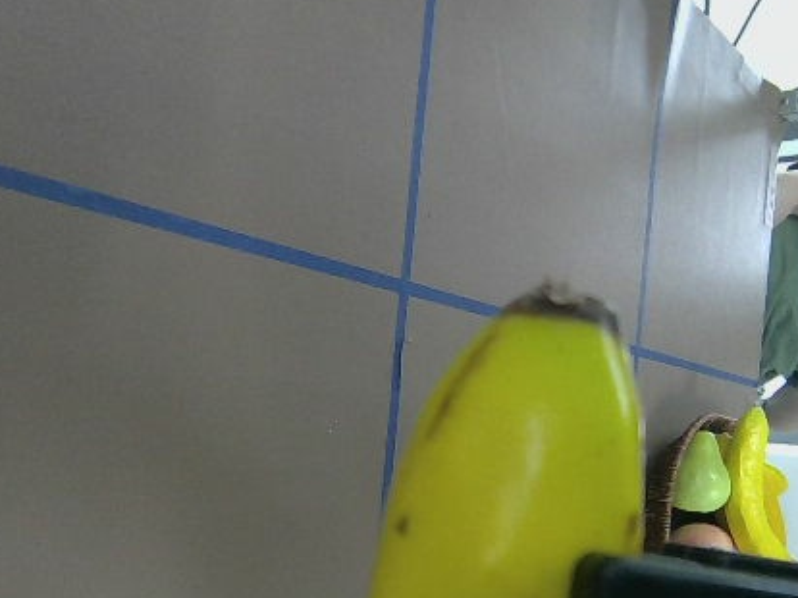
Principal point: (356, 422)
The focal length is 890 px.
What is the position of the green pear expressed in the camera frame? Axes: x right, y forward, z up. Answer in inches.
=> 14.4, 37.4, -2.9
